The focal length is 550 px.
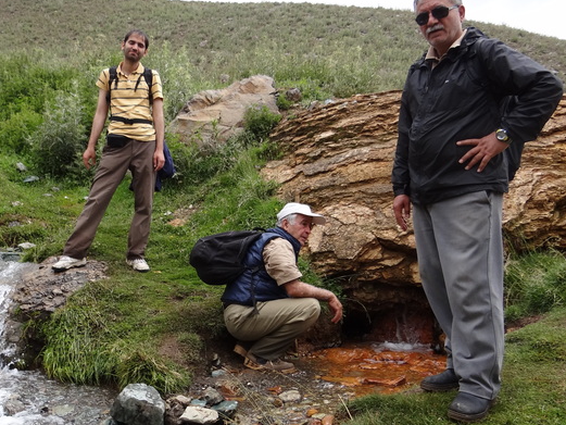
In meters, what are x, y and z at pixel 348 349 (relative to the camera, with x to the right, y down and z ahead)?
(0.66, 1.41, 5.76)

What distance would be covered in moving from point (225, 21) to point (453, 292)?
3453 cm

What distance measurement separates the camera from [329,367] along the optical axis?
198 inches

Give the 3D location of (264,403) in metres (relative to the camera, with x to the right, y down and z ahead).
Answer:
(-0.14, 1.42, 4.12)

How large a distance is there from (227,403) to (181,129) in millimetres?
6479

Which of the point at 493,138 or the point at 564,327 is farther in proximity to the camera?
the point at 564,327

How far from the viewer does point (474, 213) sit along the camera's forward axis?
3058 millimetres

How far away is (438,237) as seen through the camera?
322 cm

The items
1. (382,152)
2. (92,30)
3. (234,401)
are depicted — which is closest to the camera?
(234,401)

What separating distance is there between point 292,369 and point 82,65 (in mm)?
11406

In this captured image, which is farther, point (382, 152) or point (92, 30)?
point (92, 30)

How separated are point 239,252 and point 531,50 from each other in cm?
2737

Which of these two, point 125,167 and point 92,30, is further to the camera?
point 92,30

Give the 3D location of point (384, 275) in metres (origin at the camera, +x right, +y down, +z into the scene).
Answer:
(1.10, 0.69, 6.15)

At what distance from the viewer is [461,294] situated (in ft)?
10.1

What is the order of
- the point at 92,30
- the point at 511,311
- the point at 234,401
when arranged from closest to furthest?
1. the point at 234,401
2. the point at 511,311
3. the point at 92,30

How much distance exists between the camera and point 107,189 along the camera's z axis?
5.86 metres

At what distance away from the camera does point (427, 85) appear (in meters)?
3.31

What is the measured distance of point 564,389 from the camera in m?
3.26

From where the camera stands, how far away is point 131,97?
5805 mm

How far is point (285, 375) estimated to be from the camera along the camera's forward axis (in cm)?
472

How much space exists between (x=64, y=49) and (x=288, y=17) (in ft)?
47.5

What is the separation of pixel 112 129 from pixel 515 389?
4.50 meters
